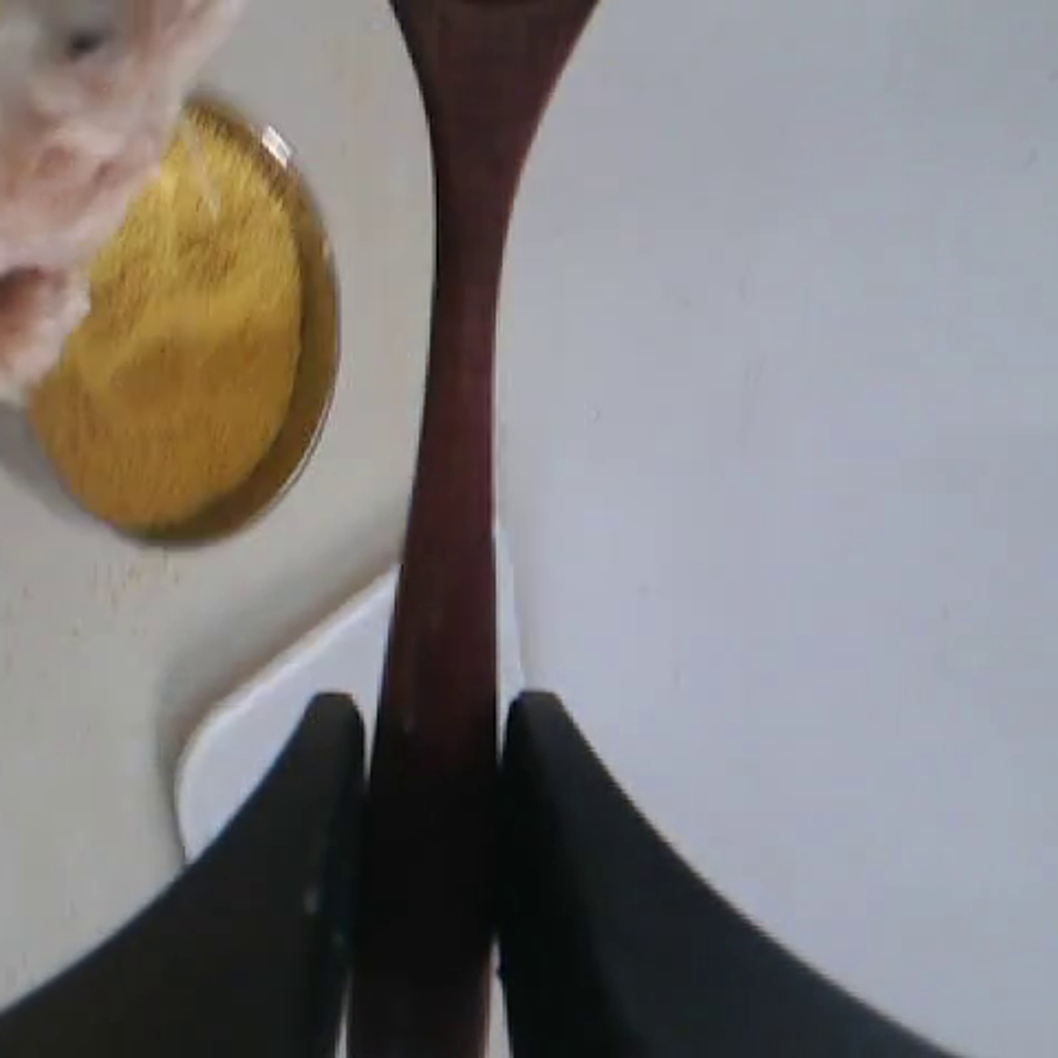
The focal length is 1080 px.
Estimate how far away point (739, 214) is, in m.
0.515
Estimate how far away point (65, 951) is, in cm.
41.0
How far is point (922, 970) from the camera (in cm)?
57.3
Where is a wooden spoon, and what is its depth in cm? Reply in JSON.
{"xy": [455, 441], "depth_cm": 11.1}
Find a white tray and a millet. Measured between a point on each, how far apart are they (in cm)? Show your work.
White tray: pixel (256, 739), depth: about 48.7 cm
Millet: pixel (181, 331), depth: about 37.3 cm
Offset in the image plane: about 16.7 cm
Depth offset = 48.7 - 37.3 = 11.4 cm
Distance = sqrt(offset in the image plane^2 + depth offset^2) = sqrt(16.7^2 + 11.4^2) = 20.2 cm
